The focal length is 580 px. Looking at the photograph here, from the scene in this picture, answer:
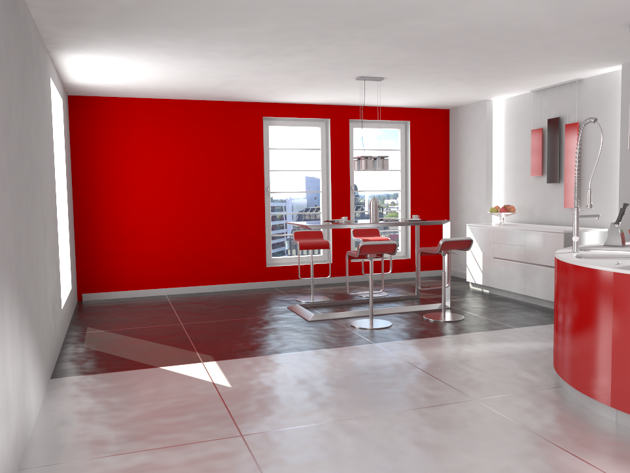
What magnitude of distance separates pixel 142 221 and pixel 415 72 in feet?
13.0

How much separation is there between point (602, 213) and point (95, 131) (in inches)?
244

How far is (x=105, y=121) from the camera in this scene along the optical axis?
7420 millimetres

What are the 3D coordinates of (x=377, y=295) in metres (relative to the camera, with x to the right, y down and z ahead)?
(0.79, 0.76, 7.40)

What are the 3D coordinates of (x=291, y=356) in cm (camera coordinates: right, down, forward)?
(-19, 98, 475)

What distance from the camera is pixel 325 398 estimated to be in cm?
375

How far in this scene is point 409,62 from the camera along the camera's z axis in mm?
5754

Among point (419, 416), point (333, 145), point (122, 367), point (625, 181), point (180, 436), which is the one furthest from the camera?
point (333, 145)

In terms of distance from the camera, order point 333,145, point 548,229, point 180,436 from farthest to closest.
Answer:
1. point 333,145
2. point 548,229
3. point 180,436

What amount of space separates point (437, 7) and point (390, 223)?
2637mm

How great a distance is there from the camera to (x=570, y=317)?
3619mm

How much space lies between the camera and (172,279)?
782 centimetres

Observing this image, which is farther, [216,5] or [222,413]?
[216,5]

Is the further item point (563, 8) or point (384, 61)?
point (384, 61)

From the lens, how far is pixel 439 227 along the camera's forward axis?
29.9 ft

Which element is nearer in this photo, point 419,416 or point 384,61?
point 419,416

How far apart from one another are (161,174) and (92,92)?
131 cm

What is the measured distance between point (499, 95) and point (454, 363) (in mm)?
4628

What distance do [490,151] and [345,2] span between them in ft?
16.0

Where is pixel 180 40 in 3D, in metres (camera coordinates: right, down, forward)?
(-1.11, -1.62, 4.79)

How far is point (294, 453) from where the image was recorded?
2956 mm

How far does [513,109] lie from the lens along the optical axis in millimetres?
7917

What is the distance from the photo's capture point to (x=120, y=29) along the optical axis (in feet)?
14.6
